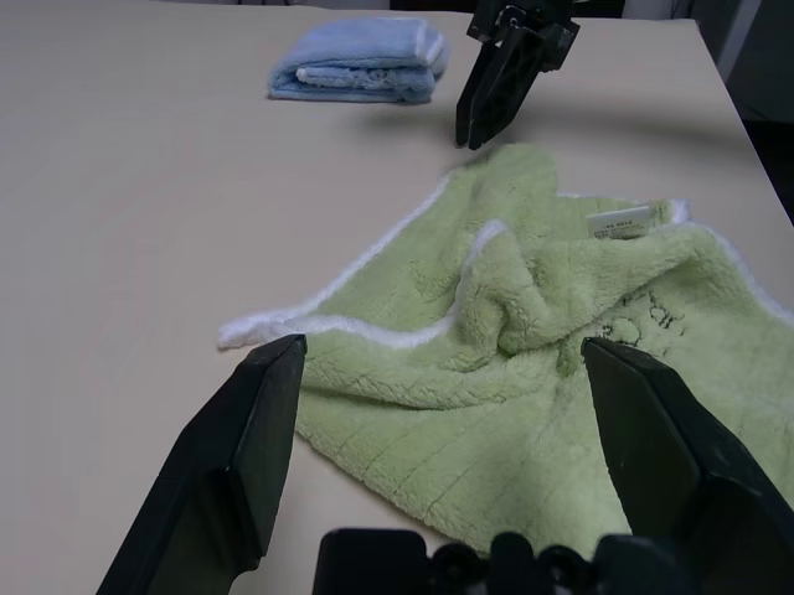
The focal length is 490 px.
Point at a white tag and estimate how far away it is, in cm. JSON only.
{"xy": [624, 223], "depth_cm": 22.3}
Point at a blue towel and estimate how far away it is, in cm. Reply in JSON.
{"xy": [376, 58], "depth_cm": 47.7}
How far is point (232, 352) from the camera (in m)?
0.248
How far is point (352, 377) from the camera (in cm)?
20.9
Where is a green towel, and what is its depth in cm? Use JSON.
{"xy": [444, 393], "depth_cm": 20.9}
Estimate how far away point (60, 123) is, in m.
0.479
